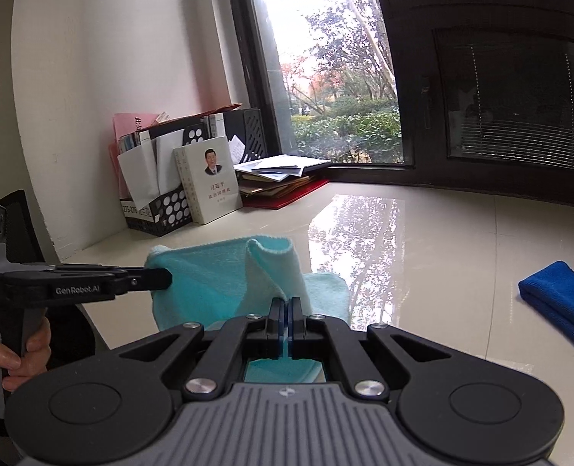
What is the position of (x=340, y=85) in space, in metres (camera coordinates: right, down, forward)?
(0.193, -0.528, 0.913)

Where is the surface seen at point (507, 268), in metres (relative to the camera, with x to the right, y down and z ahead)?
(0.374, 0.059, 0.376)

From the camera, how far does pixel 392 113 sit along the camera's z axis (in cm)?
84.0

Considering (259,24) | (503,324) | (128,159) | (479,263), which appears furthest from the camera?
(259,24)

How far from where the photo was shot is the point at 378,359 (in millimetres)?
76

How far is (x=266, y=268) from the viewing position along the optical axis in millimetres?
150

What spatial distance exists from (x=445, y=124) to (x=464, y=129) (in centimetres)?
6.2

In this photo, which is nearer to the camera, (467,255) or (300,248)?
(467,255)

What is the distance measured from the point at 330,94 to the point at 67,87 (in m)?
0.94

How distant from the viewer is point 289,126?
112.5 centimetres

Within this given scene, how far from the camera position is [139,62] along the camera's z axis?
831 mm

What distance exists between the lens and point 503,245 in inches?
17.40

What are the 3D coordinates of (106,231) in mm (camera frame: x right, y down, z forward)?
(-642, -6, 872)

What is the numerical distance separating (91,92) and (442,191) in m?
1.19

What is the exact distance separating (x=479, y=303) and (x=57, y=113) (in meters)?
1.17

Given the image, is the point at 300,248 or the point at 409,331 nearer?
the point at 409,331

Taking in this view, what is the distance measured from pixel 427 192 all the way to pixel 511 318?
0.56 meters

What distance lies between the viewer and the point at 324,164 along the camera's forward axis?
1.00 metres

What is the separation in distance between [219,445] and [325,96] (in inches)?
42.97

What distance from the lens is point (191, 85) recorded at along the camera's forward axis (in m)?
1.04

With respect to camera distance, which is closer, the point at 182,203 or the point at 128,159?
the point at 128,159

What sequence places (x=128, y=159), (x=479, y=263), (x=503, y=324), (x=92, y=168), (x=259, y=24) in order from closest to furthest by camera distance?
(x=503, y=324), (x=479, y=263), (x=128, y=159), (x=92, y=168), (x=259, y=24)

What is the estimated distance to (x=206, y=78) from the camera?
3.536ft
